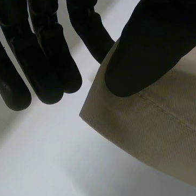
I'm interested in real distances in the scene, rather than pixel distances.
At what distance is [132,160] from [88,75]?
27.5cm

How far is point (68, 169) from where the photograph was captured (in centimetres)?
32.4

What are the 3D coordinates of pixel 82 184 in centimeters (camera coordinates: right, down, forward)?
(-2.2, 11.9, 28.5)

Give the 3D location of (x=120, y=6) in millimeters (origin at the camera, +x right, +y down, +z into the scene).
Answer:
(69, -285, 684)

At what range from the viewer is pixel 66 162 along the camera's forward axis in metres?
0.338

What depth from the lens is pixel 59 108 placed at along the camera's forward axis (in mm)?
485

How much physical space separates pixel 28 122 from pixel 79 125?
0.755 ft

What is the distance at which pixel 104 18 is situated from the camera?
714 millimetres

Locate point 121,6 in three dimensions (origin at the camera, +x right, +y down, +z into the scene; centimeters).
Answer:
(7.1, -28.4, 68.0)

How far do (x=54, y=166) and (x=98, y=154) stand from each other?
94 mm

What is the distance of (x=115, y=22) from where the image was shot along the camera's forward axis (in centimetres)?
61.8

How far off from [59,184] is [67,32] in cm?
52.0

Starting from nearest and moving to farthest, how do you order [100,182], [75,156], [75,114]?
[100,182], [75,156], [75,114]

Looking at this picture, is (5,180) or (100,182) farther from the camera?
(5,180)

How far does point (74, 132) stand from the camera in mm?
383

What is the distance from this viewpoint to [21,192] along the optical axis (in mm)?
360

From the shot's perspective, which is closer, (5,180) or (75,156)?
(75,156)

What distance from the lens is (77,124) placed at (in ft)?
1.292

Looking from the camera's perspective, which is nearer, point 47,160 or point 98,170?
point 98,170

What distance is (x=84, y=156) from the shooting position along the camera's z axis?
322 mm

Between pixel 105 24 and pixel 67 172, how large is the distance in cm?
49.0

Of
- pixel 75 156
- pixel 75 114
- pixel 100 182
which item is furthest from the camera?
pixel 75 114

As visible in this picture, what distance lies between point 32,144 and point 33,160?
0.055m
